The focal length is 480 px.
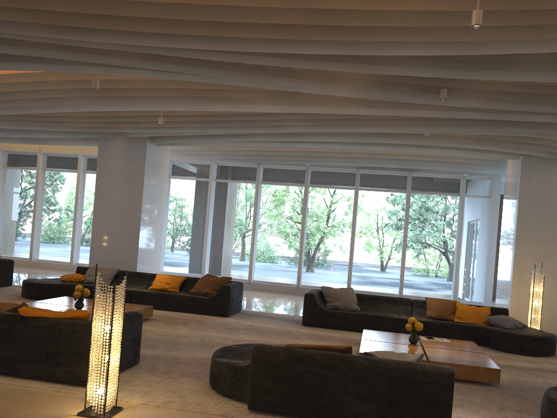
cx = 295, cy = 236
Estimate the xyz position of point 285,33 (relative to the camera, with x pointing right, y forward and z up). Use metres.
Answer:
(-0.10, 5.02, 2.12)

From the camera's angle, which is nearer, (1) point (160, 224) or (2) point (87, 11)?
(2) point (87, 11)

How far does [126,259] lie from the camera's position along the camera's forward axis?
37.6 feet

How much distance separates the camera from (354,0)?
461cm

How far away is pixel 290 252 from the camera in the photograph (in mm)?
13492

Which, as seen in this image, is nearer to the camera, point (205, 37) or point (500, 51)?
point (500, 51)

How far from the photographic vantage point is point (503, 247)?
10.8 metres

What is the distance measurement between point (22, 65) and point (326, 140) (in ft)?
17.5

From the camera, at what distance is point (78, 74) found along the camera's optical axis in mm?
7925

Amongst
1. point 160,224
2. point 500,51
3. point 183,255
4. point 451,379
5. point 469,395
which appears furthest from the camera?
point 183,255

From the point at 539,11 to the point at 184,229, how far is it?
11.2 meters

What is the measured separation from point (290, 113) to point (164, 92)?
2.23 meters

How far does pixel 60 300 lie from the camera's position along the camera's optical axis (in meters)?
7.69

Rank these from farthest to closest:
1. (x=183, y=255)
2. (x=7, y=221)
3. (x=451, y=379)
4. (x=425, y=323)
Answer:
(x=7, y=221) > (x=183, y=255) > (x=425, y=323) > (x=451, y=379)

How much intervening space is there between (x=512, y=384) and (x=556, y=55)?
12.3 ft

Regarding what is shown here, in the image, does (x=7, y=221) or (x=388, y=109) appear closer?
(x=388, y=109)

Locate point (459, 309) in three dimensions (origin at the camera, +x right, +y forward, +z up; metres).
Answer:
(2.86, 8.37, -1.26)

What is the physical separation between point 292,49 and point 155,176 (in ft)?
25.0

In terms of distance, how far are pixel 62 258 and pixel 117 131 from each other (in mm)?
6124

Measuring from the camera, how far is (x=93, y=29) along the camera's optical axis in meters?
5.30

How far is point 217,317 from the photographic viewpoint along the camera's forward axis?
28.0ft

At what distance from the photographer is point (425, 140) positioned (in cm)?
921

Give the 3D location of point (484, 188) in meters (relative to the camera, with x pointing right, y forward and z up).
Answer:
(4.96, 12.64, 1.28)
